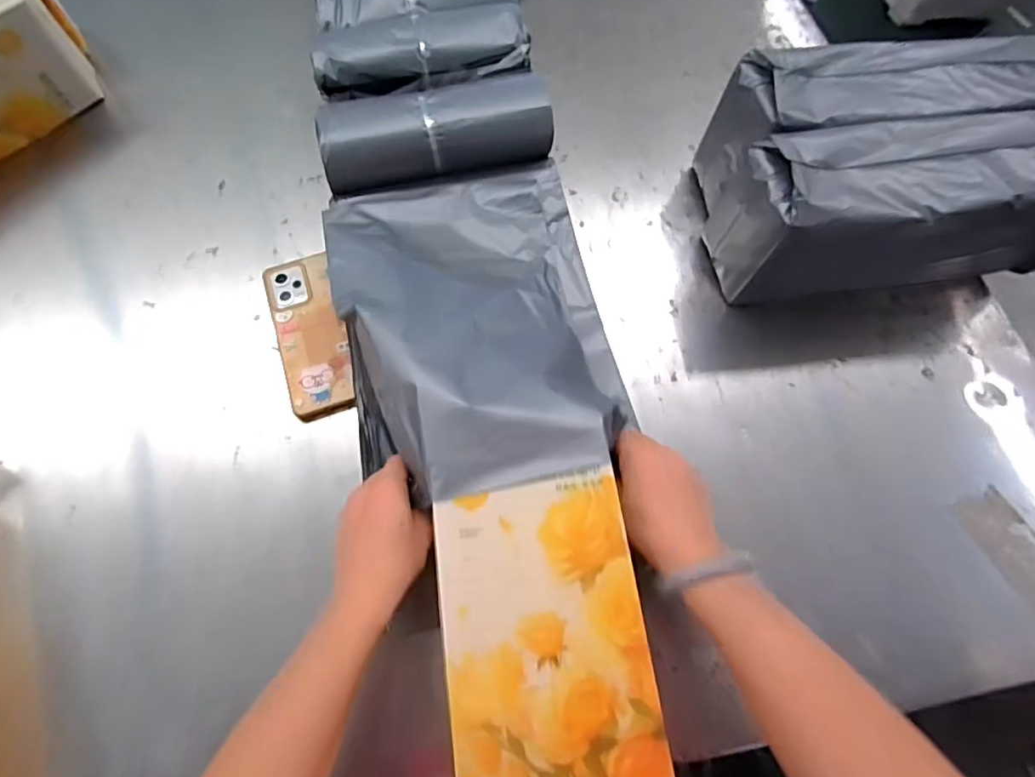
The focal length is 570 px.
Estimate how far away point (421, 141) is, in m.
0.58
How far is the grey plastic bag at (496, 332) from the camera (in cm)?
49.6
